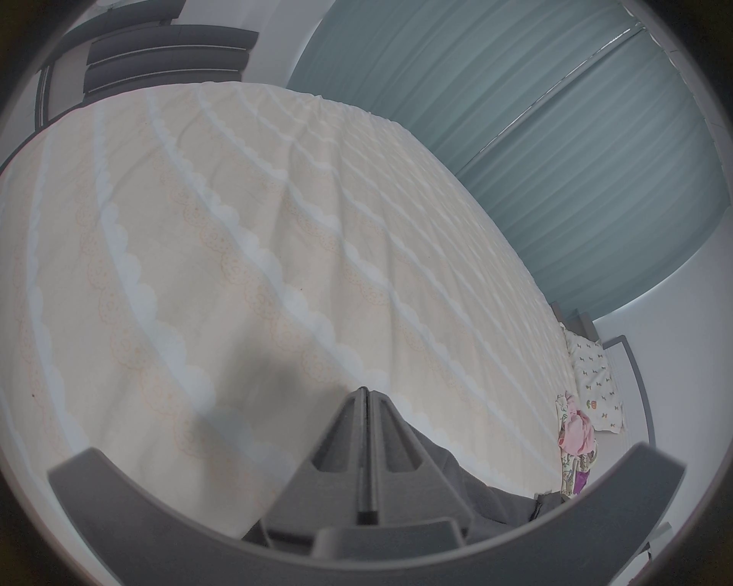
Q: distance between pixel [426, 330] and pixel [360, 316]?
Options: 22 mm | 41 mm | 77 mm | 11 mm
77 mm
i need the depth for pixel [213, 242]
Options: 113 mm | 188 mm
113 mm
Taking pixel [426, 330] as the closer one, how much farther is pixel [418, 243]?
Options: 27 mm | 118 mm | 72 mm | 44 mm
72 mm
Check which of pixel [405, 126] and pixel [448, 183] is farther from the camera.
Options: pixel [448, 183] | pixel [405, 126]
pixel [405, 126]
Determine whether pixel [352, 199] is positioned at a distance of less than 490 mm from the camera.
Options: Yes | No
Yes
